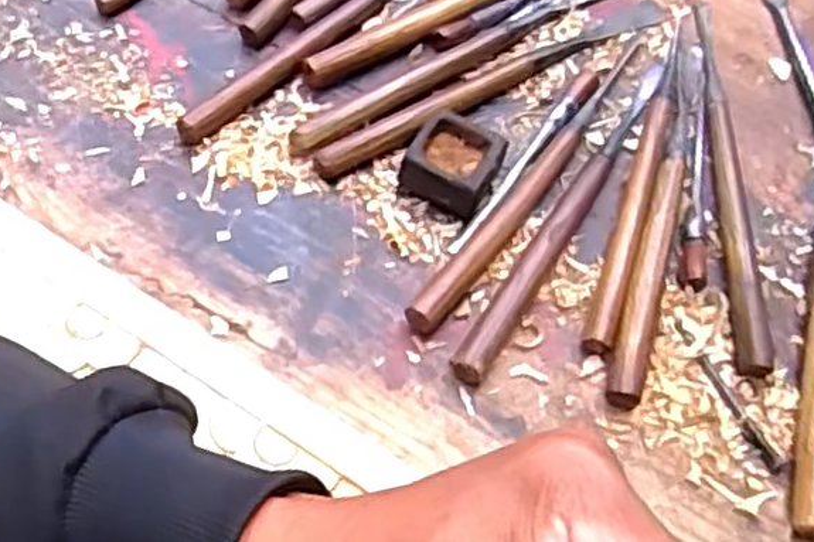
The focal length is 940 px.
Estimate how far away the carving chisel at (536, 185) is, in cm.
53.3
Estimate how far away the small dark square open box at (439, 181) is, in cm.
53.1
